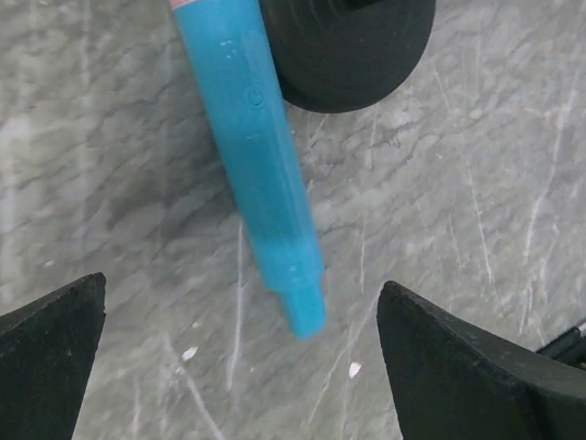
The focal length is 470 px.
Estimate how far from the lens the point at [458, 280] is. Answer in metres.
Answer: 0.316 m
quick check: the point at [334, 134] or the point at [324, 16] closer to cam?
Answer: the point at [324, 16]
Between the point at [250, 54] and the point at [334, 134], how far is it? Answer in metres.
Answer: 0.078 m
Which is nearer in depth, the point at [443, 328] or the point at [250, 54]?
Answer: the point at [443, 328]
